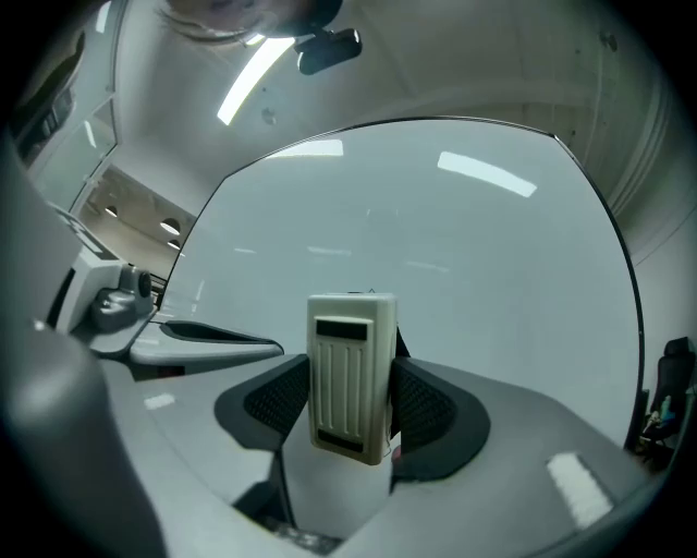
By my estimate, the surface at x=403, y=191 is 23.0 cm from the camera.
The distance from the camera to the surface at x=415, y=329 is 15.9 cm.
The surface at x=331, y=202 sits 27.2 cm from the camera.
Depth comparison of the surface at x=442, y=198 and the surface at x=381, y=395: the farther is the surface at x=442, y=198.
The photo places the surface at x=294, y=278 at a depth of 23.7 cm.
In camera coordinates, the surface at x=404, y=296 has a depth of 17.5 cm.
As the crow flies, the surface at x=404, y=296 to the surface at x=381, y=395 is 11.5 cm.
